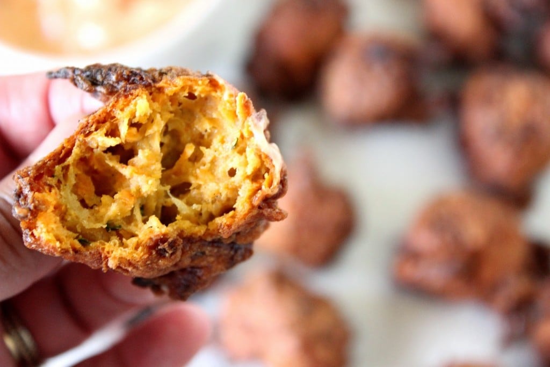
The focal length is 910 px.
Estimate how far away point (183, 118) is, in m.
0.207
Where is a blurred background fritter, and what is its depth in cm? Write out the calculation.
Location: (466, 251)
Opposite edges: (405, 236), (527, 266)
Apparent size = sqrt((527 - 405)**2 + (266 - 236)**2) = 126 px
True size ~ 4.4 cm
Depth = focal length * true size / apparent size = 910 * 4.4 / 126 = 31.8 cm
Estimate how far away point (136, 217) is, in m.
0.202
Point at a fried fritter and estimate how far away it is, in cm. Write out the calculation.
Location: (156, 179)
Opposite edges: (13, 209), (279, 155)
Apparent size = sqrt((279 - 13)**2 + (209 - 155)**2) = 271 px
True size ~ 6.0 cm
Depth = focal length * true size / apparent size = 910 * 6.0 / 271 = 20.1 cm
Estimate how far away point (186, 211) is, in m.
0.203
